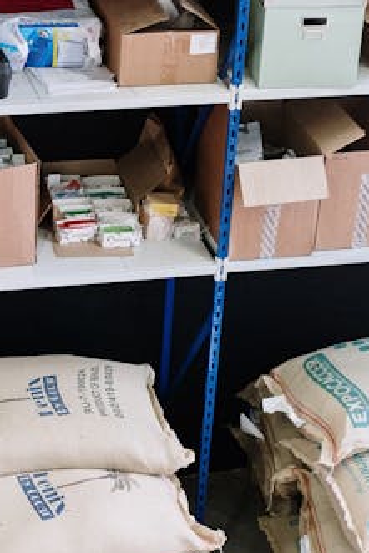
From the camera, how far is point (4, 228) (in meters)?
4.87

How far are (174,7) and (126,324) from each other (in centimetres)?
141

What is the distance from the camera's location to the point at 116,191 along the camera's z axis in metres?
5.26

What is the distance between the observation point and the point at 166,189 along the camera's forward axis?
17.3ft

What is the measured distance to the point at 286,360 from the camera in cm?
601

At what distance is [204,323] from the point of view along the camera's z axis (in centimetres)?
588

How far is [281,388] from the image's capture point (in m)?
5.41

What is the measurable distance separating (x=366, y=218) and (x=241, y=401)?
1.18 metres

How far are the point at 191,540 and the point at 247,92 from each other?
4.86ft

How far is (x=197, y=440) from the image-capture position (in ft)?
20.0

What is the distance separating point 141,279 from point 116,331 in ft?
1.70

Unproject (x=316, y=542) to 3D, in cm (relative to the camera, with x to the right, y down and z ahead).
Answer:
(46, 92, 516)

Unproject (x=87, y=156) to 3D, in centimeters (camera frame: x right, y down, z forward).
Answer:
(-36, -45, 549)

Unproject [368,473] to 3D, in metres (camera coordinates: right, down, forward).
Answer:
(0.62, 0.67, 5.05)

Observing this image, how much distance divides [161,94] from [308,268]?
50.8 inches

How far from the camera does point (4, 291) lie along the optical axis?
5451 mm

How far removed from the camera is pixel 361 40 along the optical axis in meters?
5.02

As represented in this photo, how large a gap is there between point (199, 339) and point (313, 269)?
65 cm
